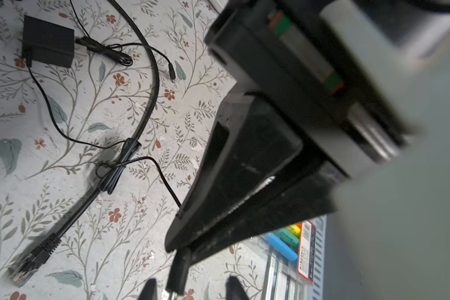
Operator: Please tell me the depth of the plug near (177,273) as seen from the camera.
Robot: roughly 10.6 cm
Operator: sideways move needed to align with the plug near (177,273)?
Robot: left by 0.5 cm
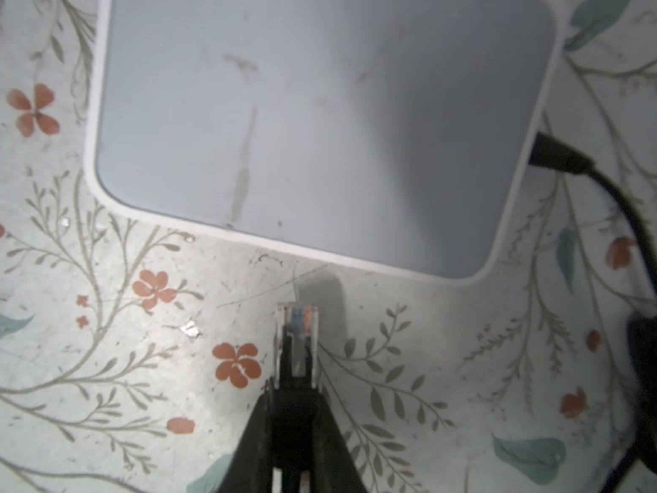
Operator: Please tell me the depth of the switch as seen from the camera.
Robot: roughly 6.8 cm
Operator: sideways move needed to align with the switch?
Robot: right by 0.8 cm
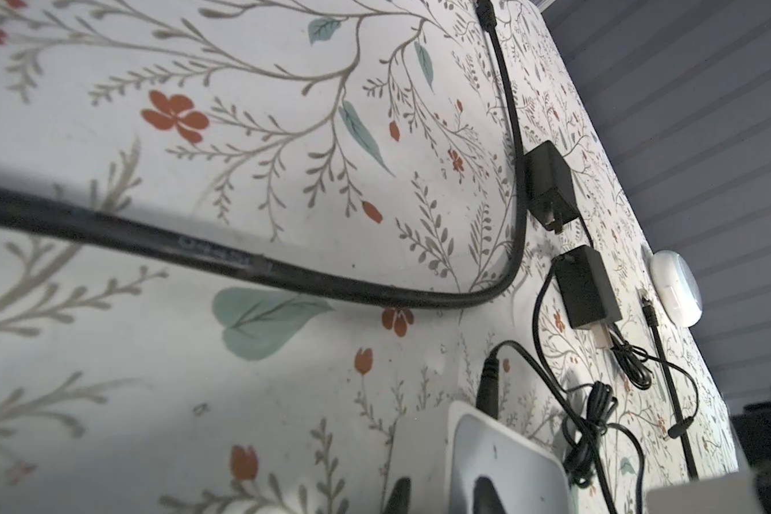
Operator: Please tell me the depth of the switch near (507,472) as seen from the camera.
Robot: roughly 11.6 cm
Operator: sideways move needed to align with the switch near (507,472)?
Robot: right by 2.0 cm
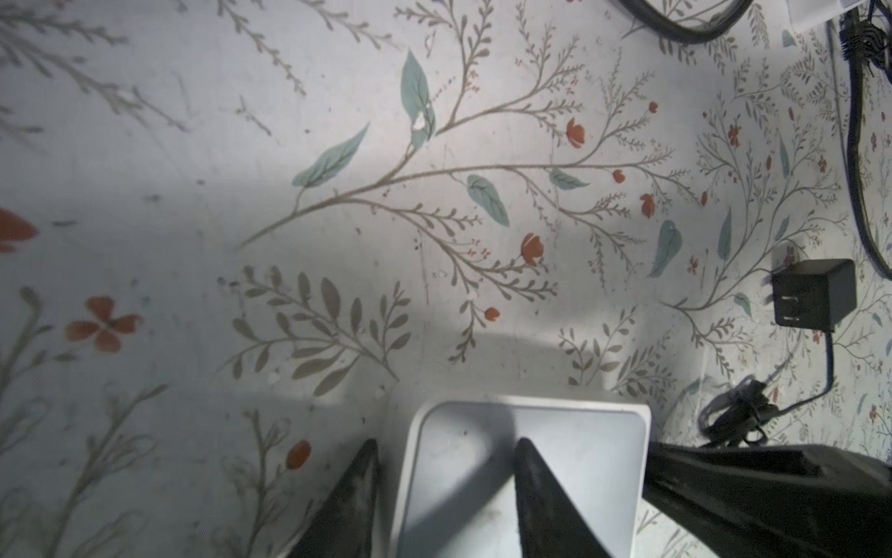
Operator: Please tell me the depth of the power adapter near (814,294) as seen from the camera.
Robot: roughly 20.5 cm
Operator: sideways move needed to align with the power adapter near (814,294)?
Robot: right by 24.4 cm
